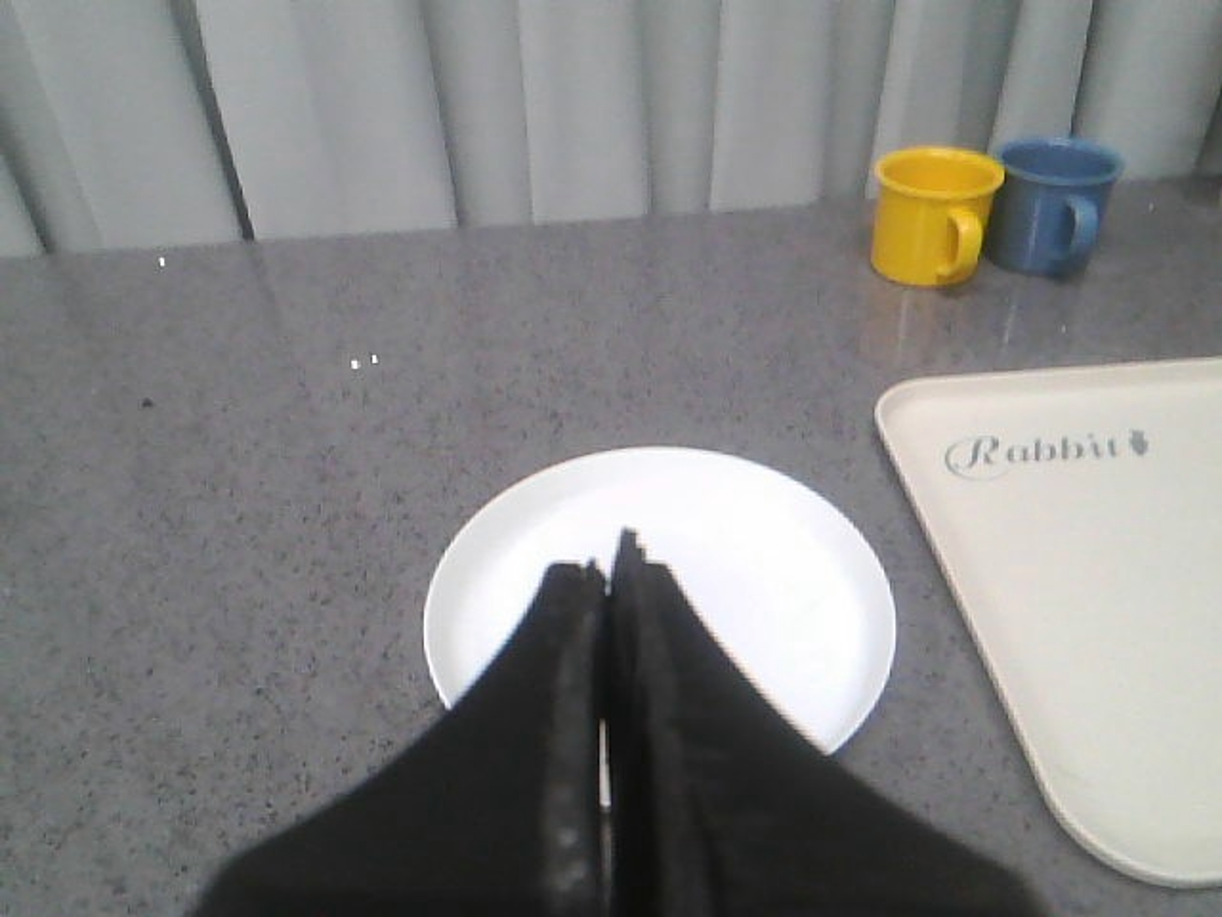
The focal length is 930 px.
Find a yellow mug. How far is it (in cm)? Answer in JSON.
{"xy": [936, 195], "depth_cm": 56.2}
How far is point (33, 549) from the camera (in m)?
0.451
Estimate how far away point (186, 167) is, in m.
0.680
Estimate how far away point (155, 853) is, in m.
0.323
